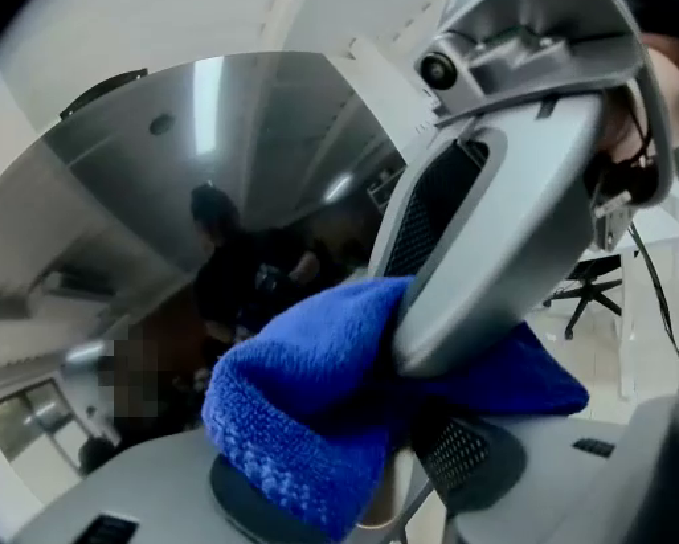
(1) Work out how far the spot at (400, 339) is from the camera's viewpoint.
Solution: I'd say 0.064 metres.
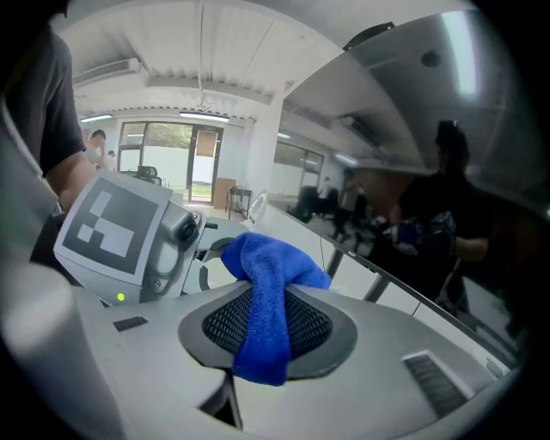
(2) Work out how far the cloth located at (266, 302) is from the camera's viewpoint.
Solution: I'd say 0.089 metres.
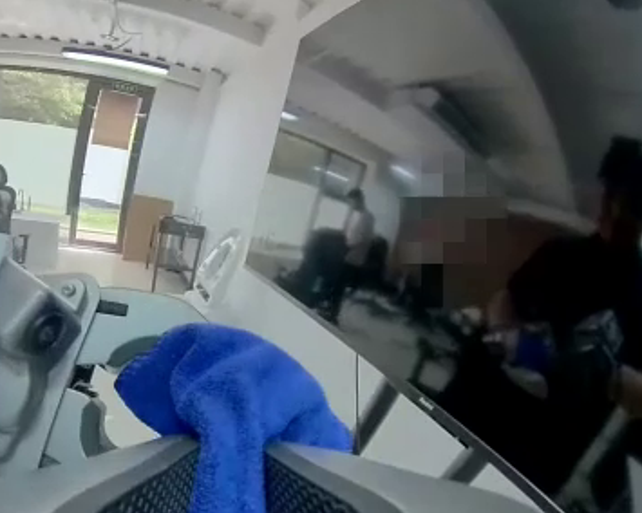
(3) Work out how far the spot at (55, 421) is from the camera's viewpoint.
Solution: I'd say 0.058 metres.
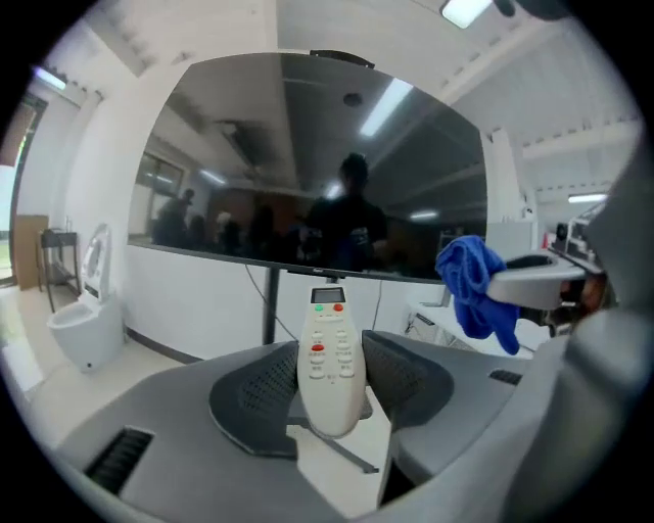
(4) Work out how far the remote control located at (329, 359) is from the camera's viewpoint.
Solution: I'd say 0.082 metres.
